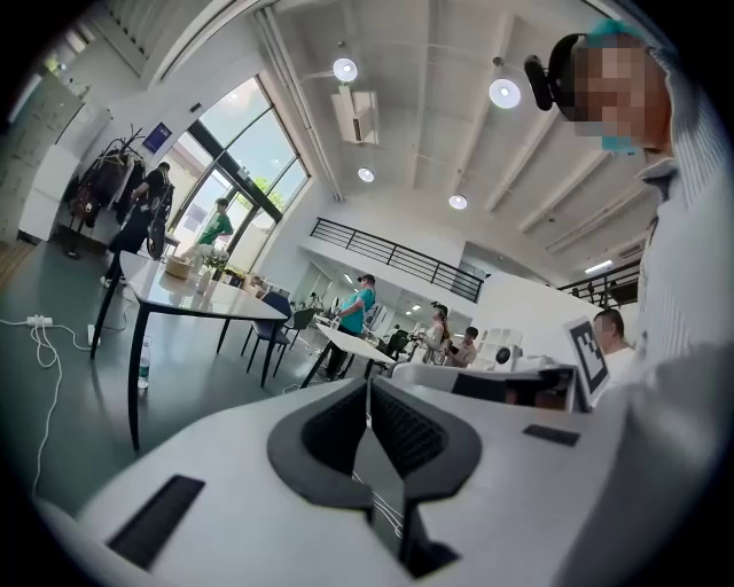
[request] How far does the camera sit from the surface at <217, 393>?
a) 3 feet
b) 6 feet
c) 2 feet
[reply] a)
[request] How much distance separates the camera from the surface at <508, 321>?
a) 12 feet
b) 5 feet
[reply] a)
[request] How distant is the surface at <358, 202> from the surface at <289, 239>?
a) 10 feet
b) 18 feet
[reply] a)
[request] Can you tell how far the surface at <365, 171> is from the camera?
a) 11 feet
b) 16 feet
[reply] b)
[request] I'd like the distance from the camera to the surface at <289, 239>.
a) 11 feet
b) 7 feet
c) 18 feet
d) 31 feet
[reply] c)
[request] From this vantage point, how far off is the surface at <369, 233>?
a) 20 feet
b) 14 feet
[reply] a)
